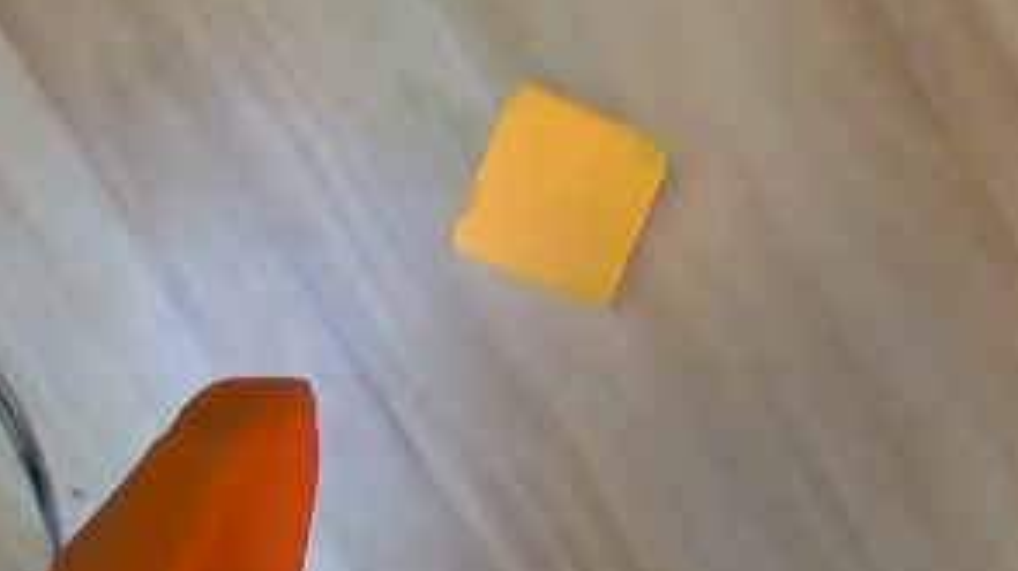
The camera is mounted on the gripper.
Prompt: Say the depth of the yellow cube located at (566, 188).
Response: It's about 0.328 metres away.

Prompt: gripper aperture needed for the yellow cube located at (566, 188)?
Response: Approximately 0.040 metres.

